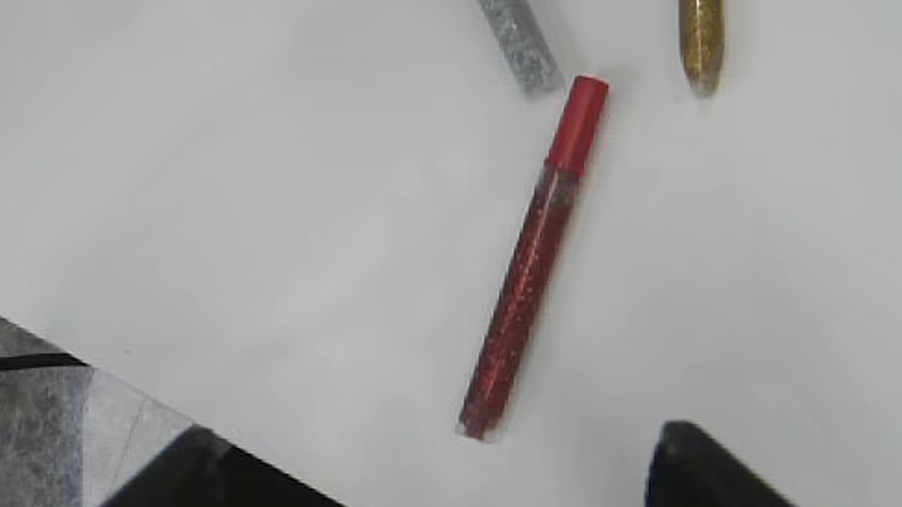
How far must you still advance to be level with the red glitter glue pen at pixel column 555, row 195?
roughly 19.0 centimeters
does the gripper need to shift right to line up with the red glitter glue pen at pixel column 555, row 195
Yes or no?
yes
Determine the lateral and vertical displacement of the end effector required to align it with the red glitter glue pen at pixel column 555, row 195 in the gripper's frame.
4.7 centimeters to the right, then 3.4 centimeters down
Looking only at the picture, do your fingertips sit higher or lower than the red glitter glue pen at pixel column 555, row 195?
lower
